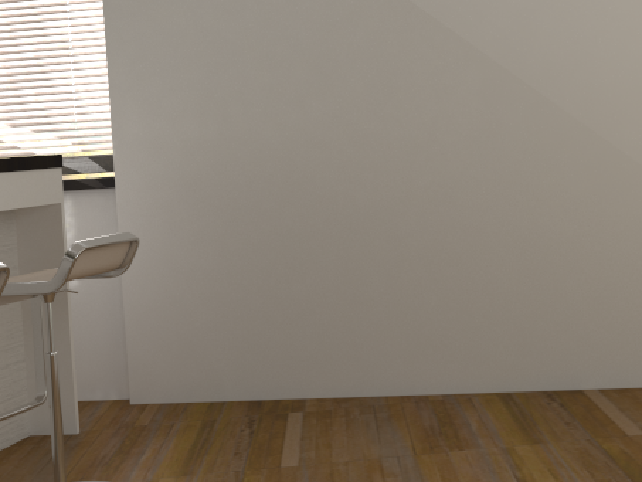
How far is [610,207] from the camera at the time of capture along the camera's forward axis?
515 cm

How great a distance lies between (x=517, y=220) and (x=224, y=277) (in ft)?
4.34

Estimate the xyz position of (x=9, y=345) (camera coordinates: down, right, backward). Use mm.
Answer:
(407, -1235, -5195)

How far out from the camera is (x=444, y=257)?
5357 millimetres

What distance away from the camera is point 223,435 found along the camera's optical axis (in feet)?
16.4

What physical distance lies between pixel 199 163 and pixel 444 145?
110cm

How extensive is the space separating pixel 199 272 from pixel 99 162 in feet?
2.65

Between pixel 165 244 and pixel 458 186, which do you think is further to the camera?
pixel 165 244

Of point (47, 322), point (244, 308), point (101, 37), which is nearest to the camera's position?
point (47, 322)

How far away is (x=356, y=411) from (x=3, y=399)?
139 cm

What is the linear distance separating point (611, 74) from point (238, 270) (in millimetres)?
1830

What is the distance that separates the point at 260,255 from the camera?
5.58 metres

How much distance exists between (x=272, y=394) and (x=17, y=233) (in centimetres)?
129

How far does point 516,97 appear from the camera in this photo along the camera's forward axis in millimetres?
5210

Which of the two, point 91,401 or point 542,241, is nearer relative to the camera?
point 542,241

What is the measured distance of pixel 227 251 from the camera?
18.4 feet

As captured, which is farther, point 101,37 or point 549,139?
point 101,37

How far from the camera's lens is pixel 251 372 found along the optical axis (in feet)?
18.5

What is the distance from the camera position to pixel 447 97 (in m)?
5.29

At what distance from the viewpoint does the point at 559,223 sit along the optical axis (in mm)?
5214

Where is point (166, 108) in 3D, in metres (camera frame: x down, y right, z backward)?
(-0.59, -0.68, -5.63)

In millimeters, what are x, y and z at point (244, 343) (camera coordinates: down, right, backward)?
(446, -331, -5633)

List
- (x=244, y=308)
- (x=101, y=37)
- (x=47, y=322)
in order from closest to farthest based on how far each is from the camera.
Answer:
1. (x=47, y=322)
2. (x=244, y=308)
3. (x=101, y=37)
